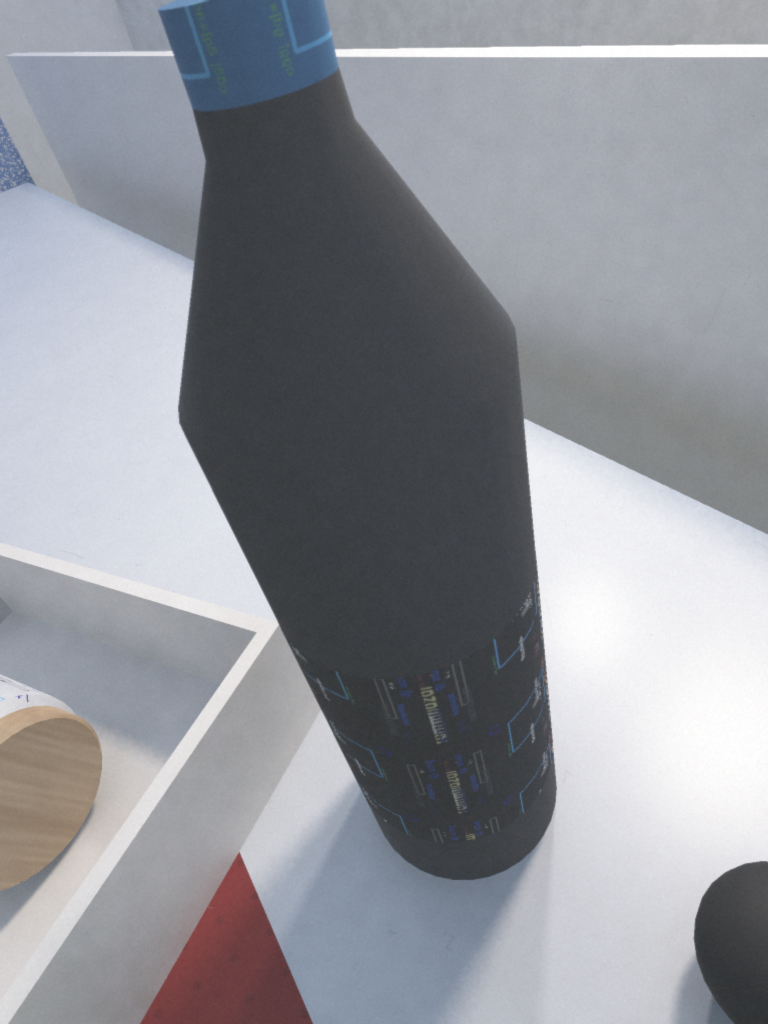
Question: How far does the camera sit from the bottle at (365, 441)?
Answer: 14.4 centimetres

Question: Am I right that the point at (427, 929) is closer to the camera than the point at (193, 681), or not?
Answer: yep

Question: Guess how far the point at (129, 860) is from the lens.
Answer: 26.4 centimetres

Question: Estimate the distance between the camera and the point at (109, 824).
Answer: 35.0 centimetres

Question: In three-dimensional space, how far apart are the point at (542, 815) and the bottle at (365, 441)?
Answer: 22.0 centimetres

